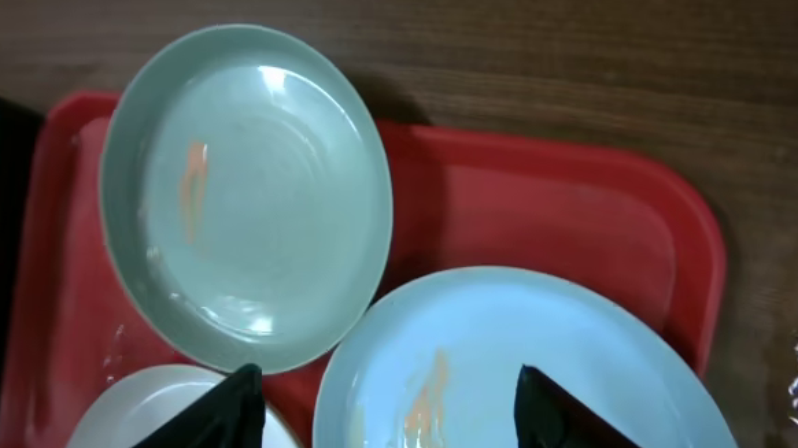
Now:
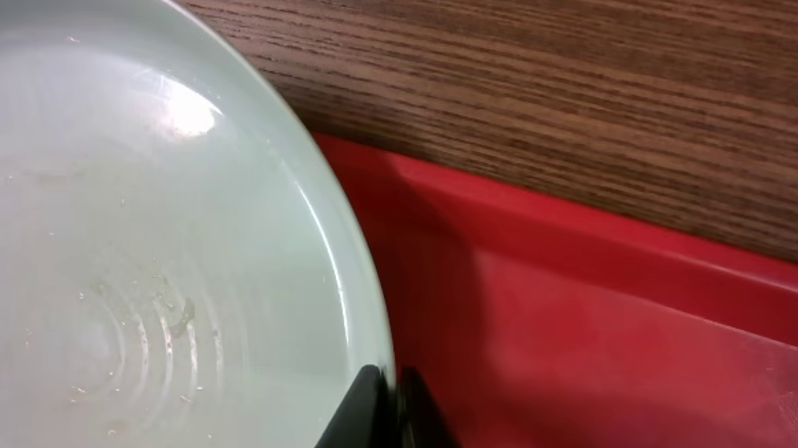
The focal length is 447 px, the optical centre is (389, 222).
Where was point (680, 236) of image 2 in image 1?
[484, 134]
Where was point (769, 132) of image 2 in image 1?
[528, 89]
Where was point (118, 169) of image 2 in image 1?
[243, 147]
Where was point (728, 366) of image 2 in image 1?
[522, 192]
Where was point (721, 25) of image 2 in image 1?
[504, 46]
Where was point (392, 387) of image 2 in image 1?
on the gripper
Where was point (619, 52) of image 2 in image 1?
[463, 63]
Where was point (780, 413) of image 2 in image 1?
[544, 207]
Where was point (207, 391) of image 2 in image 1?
[295, 244]
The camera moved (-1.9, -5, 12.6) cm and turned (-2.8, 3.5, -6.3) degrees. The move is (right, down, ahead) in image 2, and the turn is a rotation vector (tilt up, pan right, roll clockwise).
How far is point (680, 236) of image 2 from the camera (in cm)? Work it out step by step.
In image 1: (484, 134)
Lens distortion: small
With the camera's turn undone = (484, 134) rotated by (2.8, -3.5, 6.3) degrees = (467, 122)
Shift in x = 467 − 680 = -213 px
Pixels from centre = 467 − 389 = 78 px
Depth = (focal length × move right − pixels from centre × move ahead) ÷ shift = (447 × (-1.9) − 78 × 12.6) ÷ (-213) = (-849.3 − 982.8) ÷ (-213) = -1832.1 ÷ (-213) = 8.6 cm
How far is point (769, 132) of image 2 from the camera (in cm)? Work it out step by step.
In image 1: (528, 89)
Lens distortion: small
With the camera's turn undone = (528, 89) rotated by (2.8, -3.5, 6.3) degrees = (515, 82)
Shift in x = 515 − 769 = -254 px
Pixels from centre = 515 − 389 = 126 px
Depth = (focal length × move right − pixels from centre × move ahead) ÷ shift = (447 × (-1.9) − 126 × 12.6) ÷ (-254) = (-849.3 − 1587.6) ÷ (-254) = -2436.9 ÷ (-254) = 9.6 cm
